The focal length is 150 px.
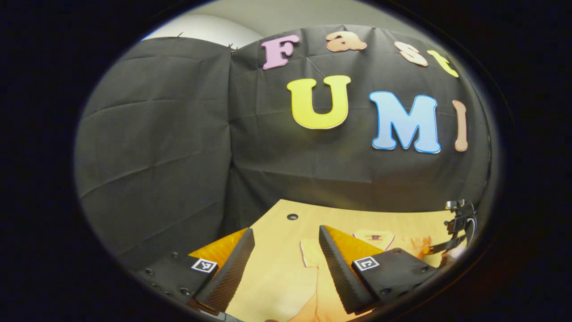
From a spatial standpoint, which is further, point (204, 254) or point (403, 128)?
point (403, 128)

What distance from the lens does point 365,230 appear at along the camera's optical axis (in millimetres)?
541

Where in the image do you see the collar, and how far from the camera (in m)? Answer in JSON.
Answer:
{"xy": [374, 236], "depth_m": 0.479}

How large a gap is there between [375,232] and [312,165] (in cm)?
52.0

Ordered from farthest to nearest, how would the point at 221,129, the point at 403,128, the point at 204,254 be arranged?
the point at 221,129, the point at 403,128, the point at 204,254

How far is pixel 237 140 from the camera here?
0.946m

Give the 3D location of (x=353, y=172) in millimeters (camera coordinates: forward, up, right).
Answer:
(677, -40, 339)

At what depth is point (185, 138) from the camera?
67.0cm

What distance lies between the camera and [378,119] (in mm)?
556

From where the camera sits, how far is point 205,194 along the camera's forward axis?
822mm

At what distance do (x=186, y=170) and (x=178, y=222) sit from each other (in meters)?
0.383

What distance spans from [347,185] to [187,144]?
0.946m

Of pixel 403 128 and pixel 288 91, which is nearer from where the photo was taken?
pixel 403 128

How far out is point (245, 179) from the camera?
0.980 metres

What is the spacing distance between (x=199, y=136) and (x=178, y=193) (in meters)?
0.418

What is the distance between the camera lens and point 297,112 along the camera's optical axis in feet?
2.393

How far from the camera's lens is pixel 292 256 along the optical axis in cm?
45.9

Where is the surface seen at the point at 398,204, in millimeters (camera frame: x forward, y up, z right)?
(594, -245, 620)
